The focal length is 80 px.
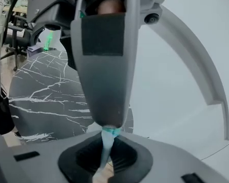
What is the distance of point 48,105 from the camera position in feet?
0.79

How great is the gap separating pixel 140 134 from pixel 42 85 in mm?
1071

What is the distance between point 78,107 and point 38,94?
182mm

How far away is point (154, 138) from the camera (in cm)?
82.8

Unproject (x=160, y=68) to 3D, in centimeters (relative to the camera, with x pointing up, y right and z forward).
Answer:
(20.0, 41.1, 62.3)

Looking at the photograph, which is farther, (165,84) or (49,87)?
(165,84)

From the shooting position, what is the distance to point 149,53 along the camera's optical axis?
0.62 metres

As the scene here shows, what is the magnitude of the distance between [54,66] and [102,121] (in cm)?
48.3

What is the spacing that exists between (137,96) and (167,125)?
479 mm

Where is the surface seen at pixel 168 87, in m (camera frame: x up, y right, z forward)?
(0.040, 0.498, 0.640)

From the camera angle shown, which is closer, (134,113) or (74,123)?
(74,123)

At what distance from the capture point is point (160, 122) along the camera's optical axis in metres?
0.75

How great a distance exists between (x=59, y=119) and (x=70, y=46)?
266 millimetres

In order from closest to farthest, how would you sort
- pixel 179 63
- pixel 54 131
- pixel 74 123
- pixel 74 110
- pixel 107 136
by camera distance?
pixel 107 136, pixel 54 131, pixel 74 123, pixel 74 110, pixel 179 63

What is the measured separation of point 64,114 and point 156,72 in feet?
2.43

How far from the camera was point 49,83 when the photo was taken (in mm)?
295

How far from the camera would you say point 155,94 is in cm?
70.3

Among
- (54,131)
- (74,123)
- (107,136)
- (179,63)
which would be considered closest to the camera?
(107,136)

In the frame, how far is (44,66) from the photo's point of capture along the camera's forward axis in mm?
311

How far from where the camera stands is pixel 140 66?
686 mm

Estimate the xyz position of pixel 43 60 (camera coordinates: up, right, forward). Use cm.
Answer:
(18.6, -40.6, 32.8)

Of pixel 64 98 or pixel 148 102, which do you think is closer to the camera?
pixel 64 98

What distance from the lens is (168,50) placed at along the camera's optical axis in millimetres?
554
